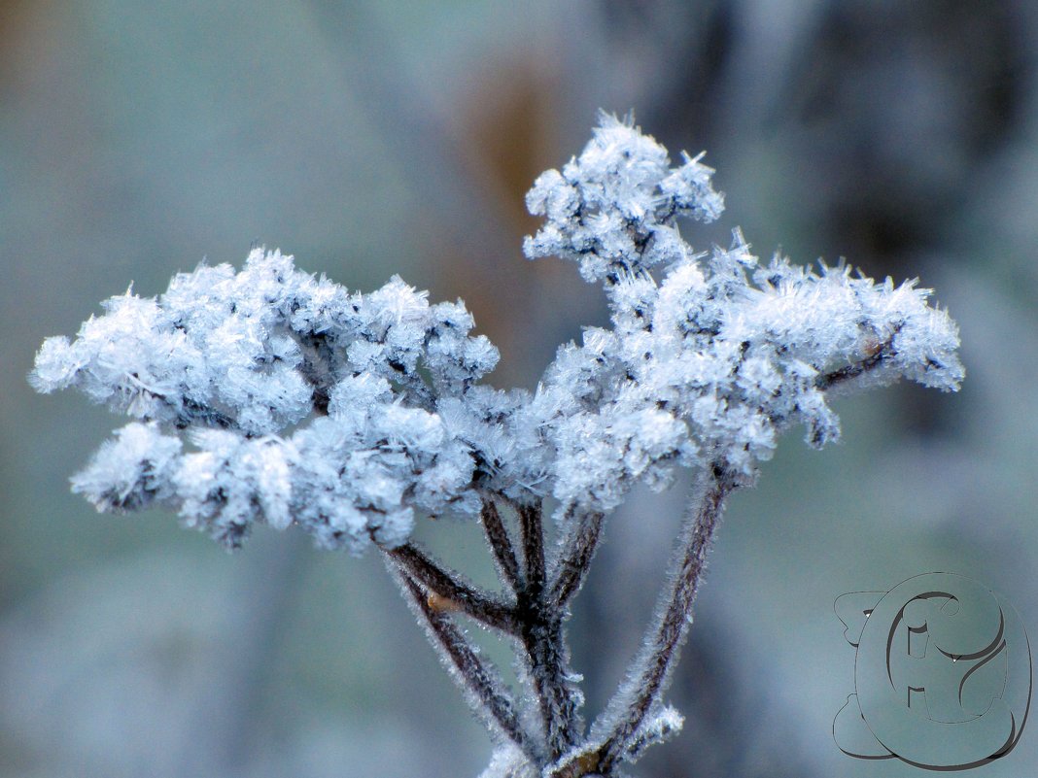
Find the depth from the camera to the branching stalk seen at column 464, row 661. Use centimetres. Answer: 10
